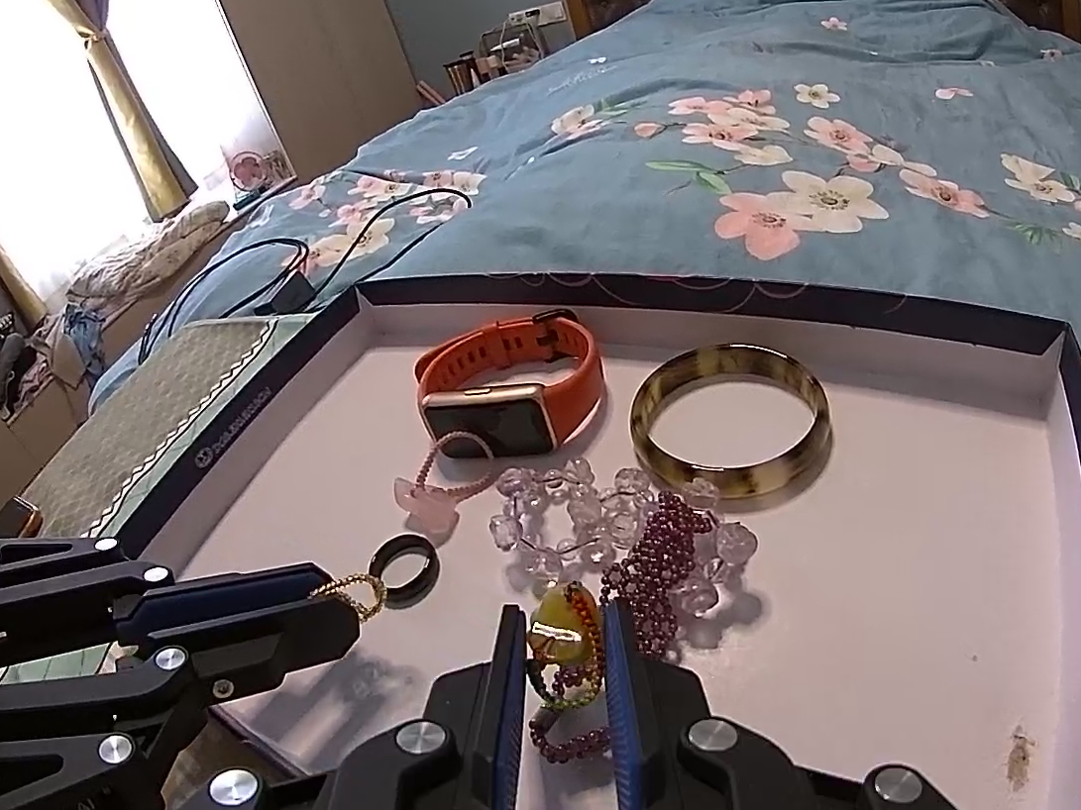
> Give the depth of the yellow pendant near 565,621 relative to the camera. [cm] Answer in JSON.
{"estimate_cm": 12.3}
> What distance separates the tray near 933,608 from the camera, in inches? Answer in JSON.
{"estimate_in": 5.0}
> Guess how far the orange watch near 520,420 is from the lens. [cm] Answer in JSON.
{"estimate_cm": 18.9}
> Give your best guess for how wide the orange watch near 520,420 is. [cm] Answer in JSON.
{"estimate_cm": 6.1}
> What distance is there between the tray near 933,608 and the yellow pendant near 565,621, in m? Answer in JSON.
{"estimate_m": 0.091}
